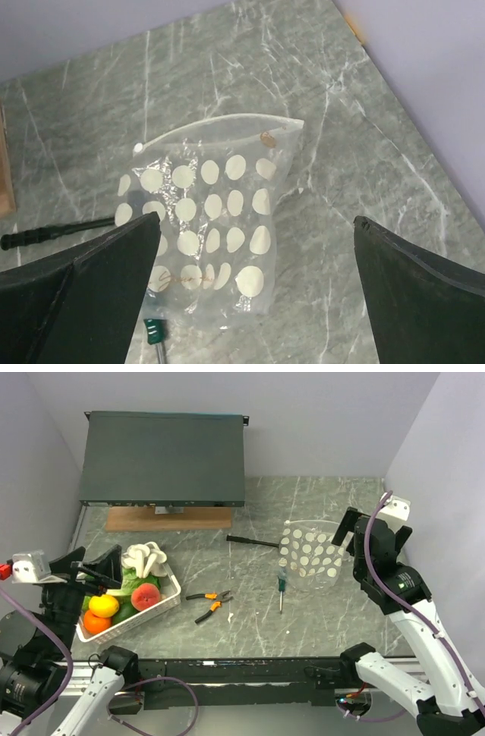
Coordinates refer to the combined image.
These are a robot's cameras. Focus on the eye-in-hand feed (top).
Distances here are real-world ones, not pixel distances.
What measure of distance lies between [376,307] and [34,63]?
67.6cm

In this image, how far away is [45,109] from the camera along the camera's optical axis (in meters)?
0.569

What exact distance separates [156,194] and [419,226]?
34.6cm

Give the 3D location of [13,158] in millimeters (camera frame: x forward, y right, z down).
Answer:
(543, -361, -38)

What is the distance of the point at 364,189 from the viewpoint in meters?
0.445

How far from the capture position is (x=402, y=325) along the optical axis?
9.1cm

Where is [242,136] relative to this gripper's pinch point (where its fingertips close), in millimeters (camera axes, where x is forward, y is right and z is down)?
(283, -4, -78)

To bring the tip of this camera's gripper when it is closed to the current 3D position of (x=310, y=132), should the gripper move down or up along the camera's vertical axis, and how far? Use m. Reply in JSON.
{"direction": "up", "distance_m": 0.092}

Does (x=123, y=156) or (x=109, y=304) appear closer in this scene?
(x=109, y=304)

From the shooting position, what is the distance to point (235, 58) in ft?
1.820

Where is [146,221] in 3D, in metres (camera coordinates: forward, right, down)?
(0.138, -0.039, 0.016)

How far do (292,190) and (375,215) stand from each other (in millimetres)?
117

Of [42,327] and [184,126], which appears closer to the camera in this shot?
[42,327]

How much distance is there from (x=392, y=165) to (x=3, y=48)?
63.5 centimetres

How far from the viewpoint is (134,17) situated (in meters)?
0.573

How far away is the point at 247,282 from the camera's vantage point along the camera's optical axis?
12.94 inches

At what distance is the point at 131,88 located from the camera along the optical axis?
561 mm

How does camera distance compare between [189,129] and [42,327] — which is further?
[189,129]

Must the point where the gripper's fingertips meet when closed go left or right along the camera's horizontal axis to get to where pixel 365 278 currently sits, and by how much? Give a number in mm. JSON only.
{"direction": "right", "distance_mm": 43}

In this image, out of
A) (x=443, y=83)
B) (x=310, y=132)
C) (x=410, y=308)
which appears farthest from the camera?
(x=310, y=132)

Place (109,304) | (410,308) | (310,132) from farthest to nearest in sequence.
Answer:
(310,132), (109,304), (410,308)

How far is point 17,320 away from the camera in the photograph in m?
0.069

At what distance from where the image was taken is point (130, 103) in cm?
55.1

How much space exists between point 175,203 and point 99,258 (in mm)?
327

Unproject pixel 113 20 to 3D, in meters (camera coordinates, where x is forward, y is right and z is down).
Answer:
(0.566, -0.217, -0.272)

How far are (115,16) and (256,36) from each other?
23.7 cm

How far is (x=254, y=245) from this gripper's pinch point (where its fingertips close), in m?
0.195
